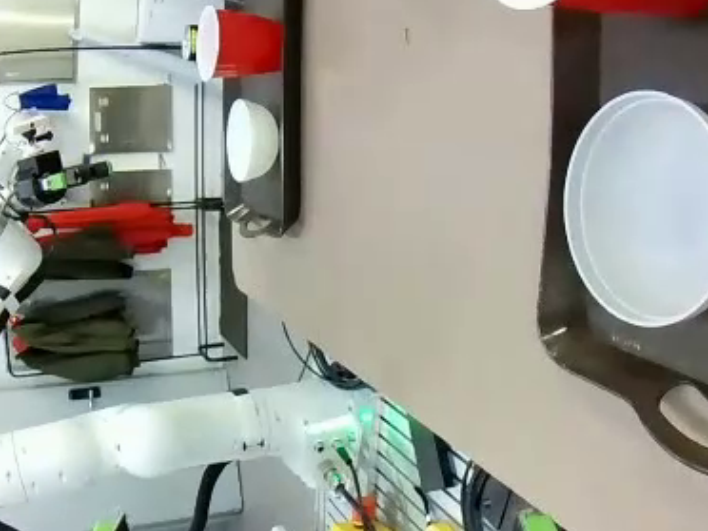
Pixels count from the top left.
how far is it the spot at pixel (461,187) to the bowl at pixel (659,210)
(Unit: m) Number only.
0.213

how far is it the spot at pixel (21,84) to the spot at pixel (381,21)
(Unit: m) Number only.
3.897

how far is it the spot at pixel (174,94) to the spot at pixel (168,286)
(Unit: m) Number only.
1.257

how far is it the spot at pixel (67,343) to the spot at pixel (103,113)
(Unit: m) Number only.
1.476

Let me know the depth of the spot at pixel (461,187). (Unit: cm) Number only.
55.7

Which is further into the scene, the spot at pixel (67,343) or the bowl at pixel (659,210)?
spot at pixel (67,343)

